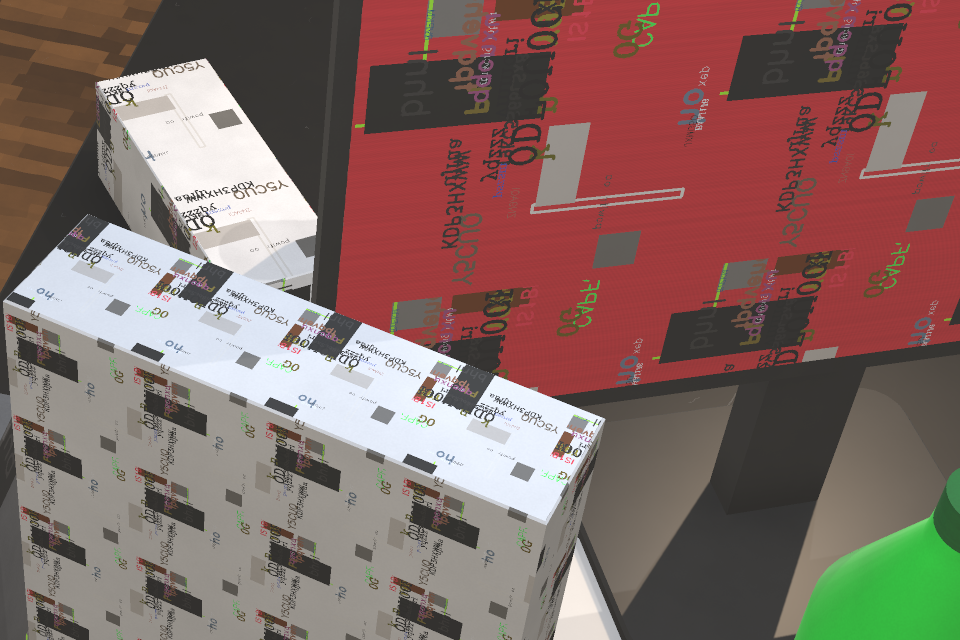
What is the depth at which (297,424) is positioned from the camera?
62.1cm

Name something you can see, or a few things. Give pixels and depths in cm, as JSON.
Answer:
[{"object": "box", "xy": [202, 176], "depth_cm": 108.4}]

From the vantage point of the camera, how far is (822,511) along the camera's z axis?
103.9cm

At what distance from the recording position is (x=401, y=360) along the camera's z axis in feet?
2.119

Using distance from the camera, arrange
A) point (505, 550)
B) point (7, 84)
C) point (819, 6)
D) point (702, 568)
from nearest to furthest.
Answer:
point (505, 550), point (819, 6), point (702, 568), point (7, 84)

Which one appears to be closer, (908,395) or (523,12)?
(523,12)

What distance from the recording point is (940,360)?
115.5cm

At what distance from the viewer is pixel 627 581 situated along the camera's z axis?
3.238 feet

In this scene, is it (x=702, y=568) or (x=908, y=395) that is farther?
(x=908, y=395)

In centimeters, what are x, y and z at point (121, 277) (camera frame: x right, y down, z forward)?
(-12.5, -1.5, 65.9)

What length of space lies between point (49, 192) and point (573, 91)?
6.133ft

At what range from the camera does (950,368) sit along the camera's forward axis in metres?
1.151

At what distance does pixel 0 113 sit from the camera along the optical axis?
2640 mm

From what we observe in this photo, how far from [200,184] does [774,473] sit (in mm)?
362

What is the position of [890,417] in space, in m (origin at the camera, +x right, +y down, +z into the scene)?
(0.239, 0.057, 1.099)

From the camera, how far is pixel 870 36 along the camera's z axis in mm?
796

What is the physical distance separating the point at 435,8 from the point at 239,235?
0.359 m

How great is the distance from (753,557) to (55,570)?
41.6 centimetres
